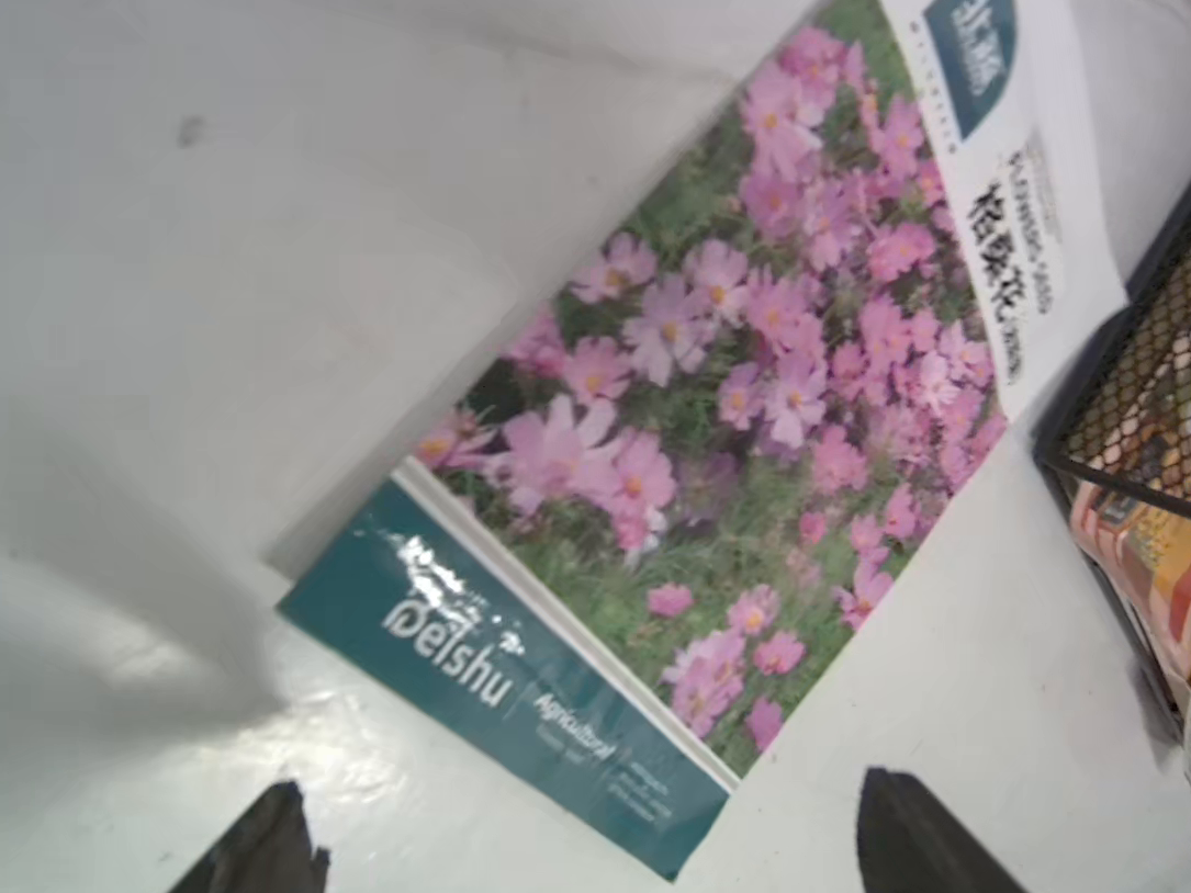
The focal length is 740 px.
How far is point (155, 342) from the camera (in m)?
0.083
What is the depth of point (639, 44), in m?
0.104
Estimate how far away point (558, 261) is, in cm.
10.5
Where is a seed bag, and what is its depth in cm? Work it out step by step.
Location: (738, 365)
Opposite edges: (473, 743), (1070, 15)
Size in the image = sqrt((1070 - 473)^2 + (743 - 15)^2) = 941 px
True size ≈ 18.0 cm
Depth = focal length * true size / size in the image = 740 * 18.0 / 941 = 14.2 cm
